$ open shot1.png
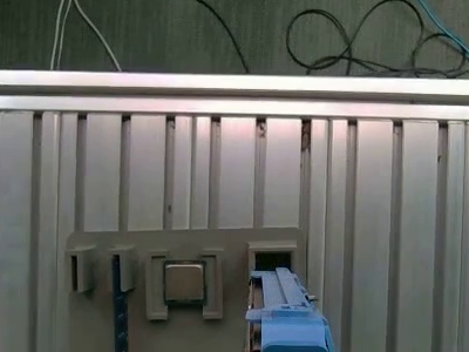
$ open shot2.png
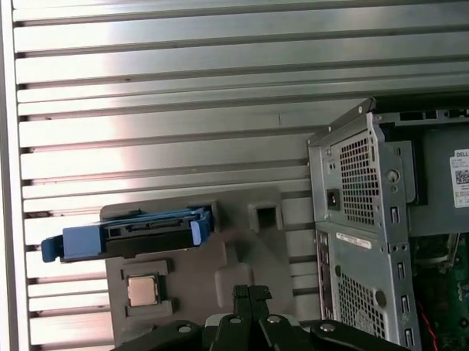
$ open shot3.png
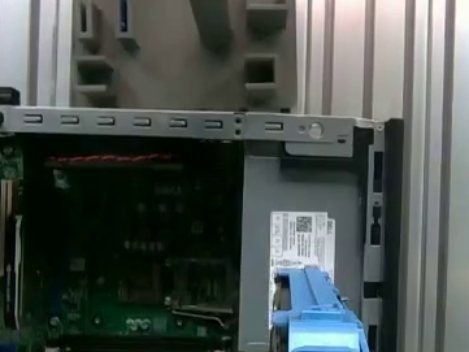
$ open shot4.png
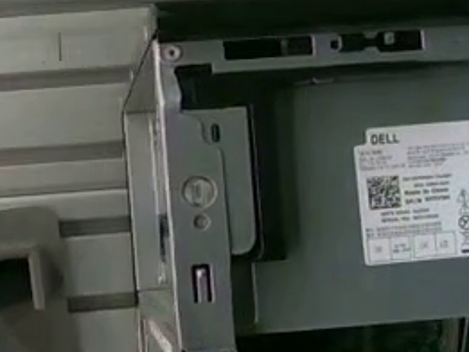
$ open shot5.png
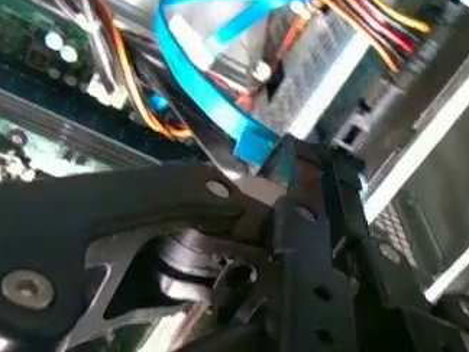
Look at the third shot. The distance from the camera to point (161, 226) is 47.7 cm.
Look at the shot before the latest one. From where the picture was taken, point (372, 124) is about 23.5 cm away.
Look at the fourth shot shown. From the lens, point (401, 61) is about 23.0 cm away.
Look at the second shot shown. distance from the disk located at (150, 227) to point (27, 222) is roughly 24.2 cm
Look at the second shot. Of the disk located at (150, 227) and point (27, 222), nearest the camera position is the disk located at (150, 227).
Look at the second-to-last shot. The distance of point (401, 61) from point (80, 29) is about 20.2 cm.
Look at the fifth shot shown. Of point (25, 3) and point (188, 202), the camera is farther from point (25, 3).
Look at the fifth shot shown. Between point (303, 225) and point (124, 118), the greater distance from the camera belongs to point (124, 118).
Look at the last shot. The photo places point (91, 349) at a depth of 44.1 cm.
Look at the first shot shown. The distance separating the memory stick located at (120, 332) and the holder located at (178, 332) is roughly 4.9 cm.
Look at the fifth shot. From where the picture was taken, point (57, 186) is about 9.2 cm away.
